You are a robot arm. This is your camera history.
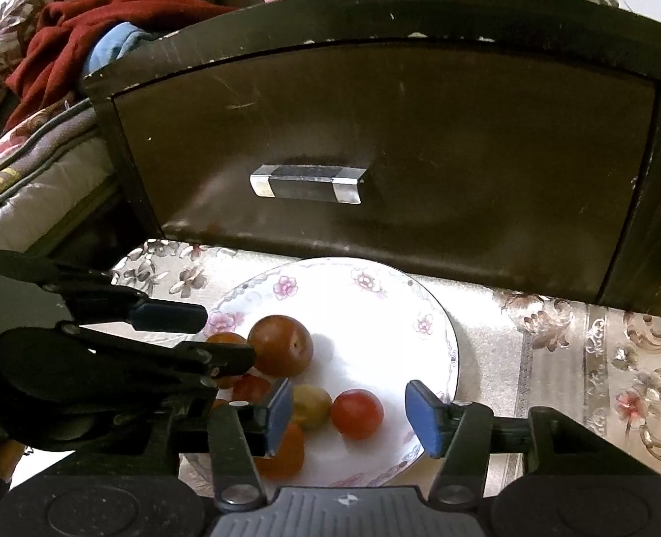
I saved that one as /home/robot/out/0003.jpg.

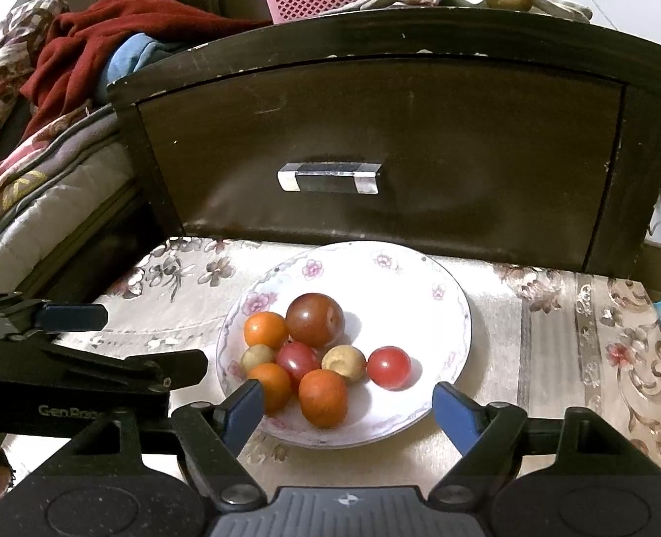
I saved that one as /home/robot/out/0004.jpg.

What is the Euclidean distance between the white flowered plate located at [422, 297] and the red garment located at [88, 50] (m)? Approx. 0.52 m.
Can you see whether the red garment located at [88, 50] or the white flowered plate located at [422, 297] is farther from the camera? The red garment.
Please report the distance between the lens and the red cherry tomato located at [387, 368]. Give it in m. Approx. 0.22 m.
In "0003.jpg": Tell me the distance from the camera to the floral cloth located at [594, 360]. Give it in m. Approx. 0.19 m.
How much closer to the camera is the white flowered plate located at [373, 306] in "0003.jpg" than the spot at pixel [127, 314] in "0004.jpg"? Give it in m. 0.10 m.
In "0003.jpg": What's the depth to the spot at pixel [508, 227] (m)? Approx. 0.22 m.
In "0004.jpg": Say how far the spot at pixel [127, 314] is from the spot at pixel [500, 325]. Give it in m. Approx. 0.37 m.
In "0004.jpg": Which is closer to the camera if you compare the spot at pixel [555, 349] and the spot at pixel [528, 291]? The spot at pixel [555, 349].
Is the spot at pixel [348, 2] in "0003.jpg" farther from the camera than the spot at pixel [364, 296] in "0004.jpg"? No.
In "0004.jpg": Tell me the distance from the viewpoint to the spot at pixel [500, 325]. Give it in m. Approx. 0.25 m.
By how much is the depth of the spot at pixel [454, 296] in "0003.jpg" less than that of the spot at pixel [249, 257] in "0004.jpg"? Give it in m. 0.12 m.
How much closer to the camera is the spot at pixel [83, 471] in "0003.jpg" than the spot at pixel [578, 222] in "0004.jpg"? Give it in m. 0.19 m.
